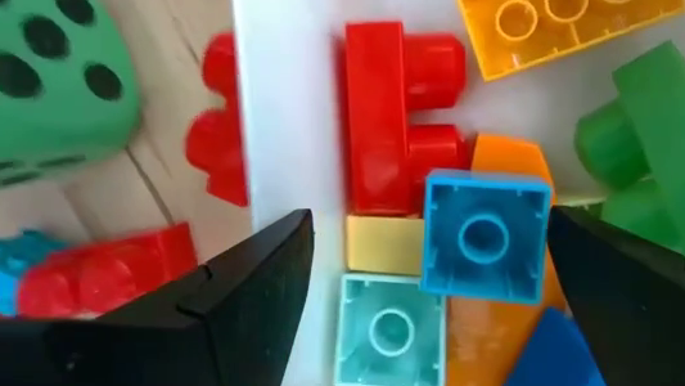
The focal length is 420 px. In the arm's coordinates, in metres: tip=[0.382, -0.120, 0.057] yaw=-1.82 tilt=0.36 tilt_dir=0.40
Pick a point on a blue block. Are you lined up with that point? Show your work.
Blue block: at (485, 233)
Spot straight below the gripper: (445, 226)
Error right in the picture ~ 0.011 m
Error up in the picture ~ -0.002 m
Picture right, in the arm's axes = (cos(yaw), sin(yaw)) = (cos(-1.82), sin(-1.82)) = (-0.247, -0.969)
Picture up, in the arm's axes = (-sin(yaw), cos(yaw)) = (0.969, -0.247)
Move = error right * picture right + error up * picture up = 0.011 * (-0.247, -0.969) + (-0.002) * (0.969, -0.247) = (-0.005, -0.010) m
Target = tip + move = (0.382, -0.120) + (-0.005, -0.010) = (0.377, -0.130) m
Distance to move = sqrt((-0.005)**2 + (-0.010)**2) = 0.011 m
Lined up (within 0.02 m)? 0.011 < 0.02, so yes
